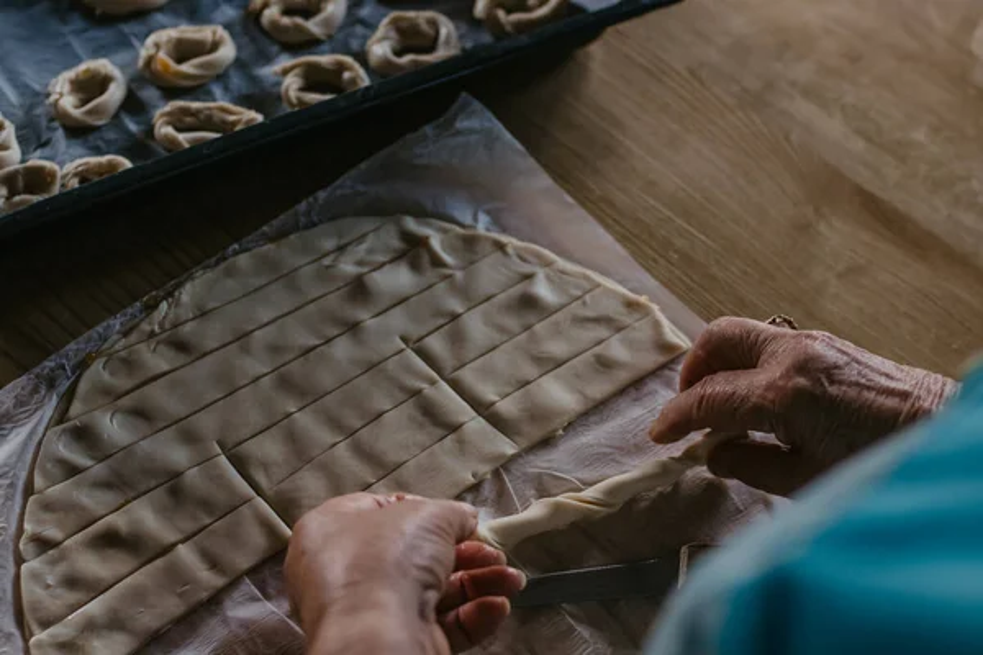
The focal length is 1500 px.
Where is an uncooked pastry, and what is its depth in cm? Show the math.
Location: (593, 496)
Edges: (482, 539), (728, 438)
Size in pixels = sqrt((728 - 482)^2 + (539 - 438)^2) = 266 px
Real size: about 12.5 cm
Distance from the camera = focal length * real size / size in pixels = 1500 * 12.5 / 266 = 70.5 cm
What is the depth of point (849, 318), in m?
0.809
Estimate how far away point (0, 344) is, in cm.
76.2
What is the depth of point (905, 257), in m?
0.836
